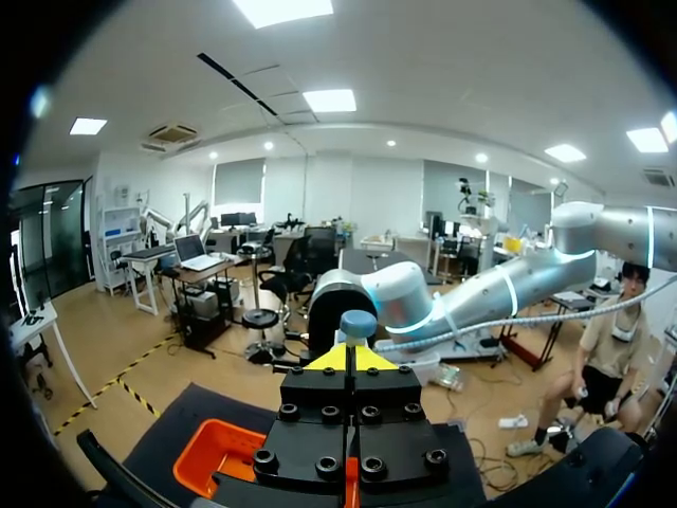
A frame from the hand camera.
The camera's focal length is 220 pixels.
[request] Please estimate how far pixel (227, 379) lies from pixel (216, 355).
1: 0.23m
2: 0.82m
3: 0.35m
4: 0.54m
[reply] 3
[request] What's the 3D distance pixel (354, 147) to pixel (525, 215)?
1: 8.41m
2: 4.55m
3: 2.46m
4: 15.53m
[reply] 2
[request] Under 10m from the camera, pixel (525, 215)?
1: Yes
2: No
[reply] 1
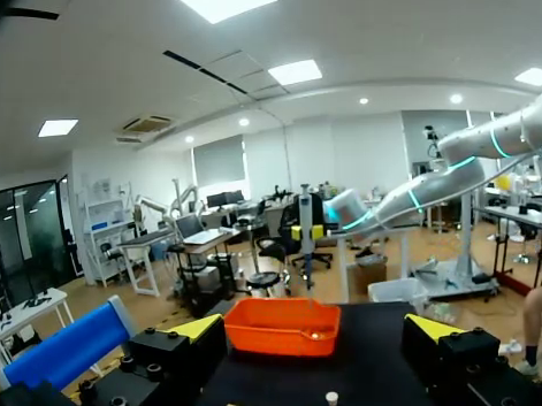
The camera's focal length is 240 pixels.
[request] Please estimate how far pixel (167, 316) lies from pixel (238, 133).
1: 4.61m
2: 8.41m
[reply] 1
[request] What's the 3D distance pixel (305, 286) to pixel (471, 114)?
1: 1.23m
2: 0.59m
3: 2.55m
4: 5.29m
[reply] 4
[request] Under 4m from the camera, pixel (305, 286)?
1: Yes
2: No
[reply] 1
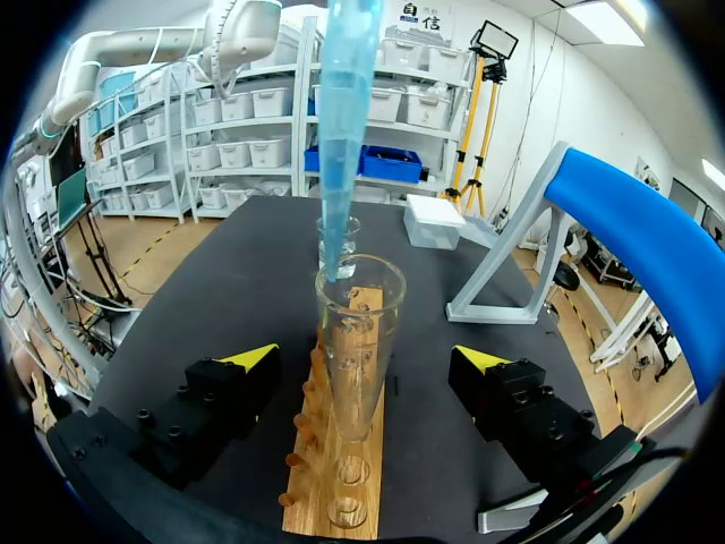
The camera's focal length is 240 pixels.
[request] Please estimate how far pixel (519, 291) lies from pixel (187, 286).
1: 0.59m
2: 1.05m
[reply] 1
[request] What's the 3D distance pixel (360, 176) to pixel (288, 79)?
1: 2.30m
2: 1.23m
[reply] 2
[request] Under 0.08m from the camera, pixel (560, 189)?
1: Yes
2: No
[reply] 2
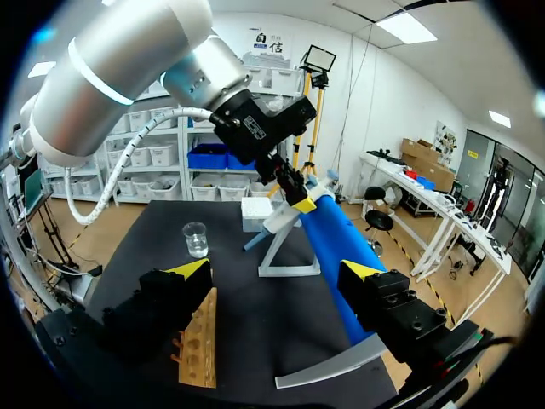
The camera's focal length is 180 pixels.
[request] Please estimate how far pixel (337, 292) lies from pixel (232, 272).
1: 0.57m
2: 0.33m
[reply] 2
[request] What's the 3D distance pixel (187, 106) to pixel (310, 249)?
1: 0.50m
2: 1.06m
3: 0.24m
[reply] 1
[request] Under 0.08m from the camera, pixel (337, 292)?
1: Yes
2: No
[reply] 2
